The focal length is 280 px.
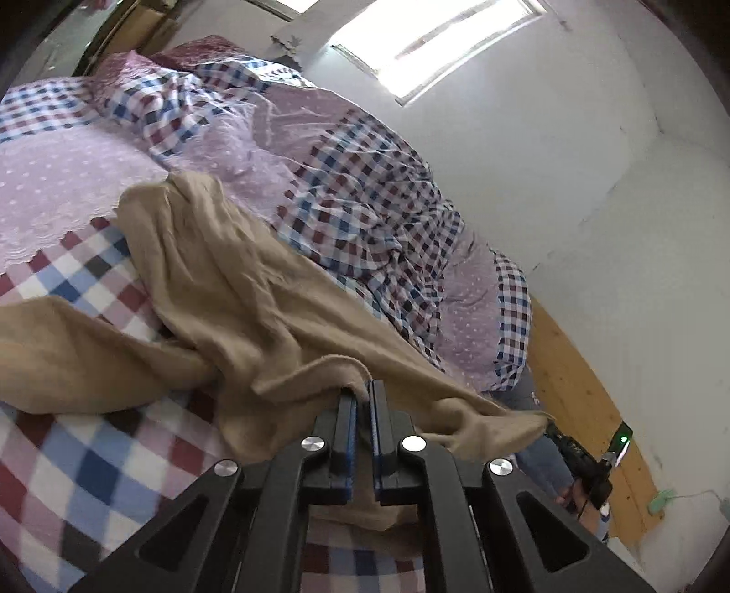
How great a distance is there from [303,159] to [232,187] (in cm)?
21.6

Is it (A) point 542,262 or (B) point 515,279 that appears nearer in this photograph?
(B) point 515,279

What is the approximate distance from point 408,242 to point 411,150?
0.341 meters

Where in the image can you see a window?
(437, 41)

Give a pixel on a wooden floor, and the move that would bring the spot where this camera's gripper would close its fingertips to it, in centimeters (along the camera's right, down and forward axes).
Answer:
(575, 388), offset (90.7, 26.3, 76.1)

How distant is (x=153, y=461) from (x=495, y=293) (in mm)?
935

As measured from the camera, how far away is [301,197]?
1.697ft

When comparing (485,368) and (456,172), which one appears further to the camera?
(456,172)

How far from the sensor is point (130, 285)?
190 mm

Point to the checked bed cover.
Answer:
(54, 456)

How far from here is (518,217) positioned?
48.95 inches

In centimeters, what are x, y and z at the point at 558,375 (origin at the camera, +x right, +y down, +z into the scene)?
(87.6, 25.5, 98.3)

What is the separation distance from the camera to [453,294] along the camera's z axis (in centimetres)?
84.3

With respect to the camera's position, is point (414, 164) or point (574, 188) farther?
point (574, 188)

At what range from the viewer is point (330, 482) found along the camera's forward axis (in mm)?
63

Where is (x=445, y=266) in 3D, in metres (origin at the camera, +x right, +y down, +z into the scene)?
(0.287, -0.167, 0.880)

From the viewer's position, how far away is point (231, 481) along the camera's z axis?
2.25 inches

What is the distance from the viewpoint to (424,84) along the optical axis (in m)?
0.875

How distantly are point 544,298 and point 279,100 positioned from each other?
1.491 metres

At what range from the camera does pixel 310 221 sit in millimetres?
526

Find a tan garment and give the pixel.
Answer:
[237, 292]
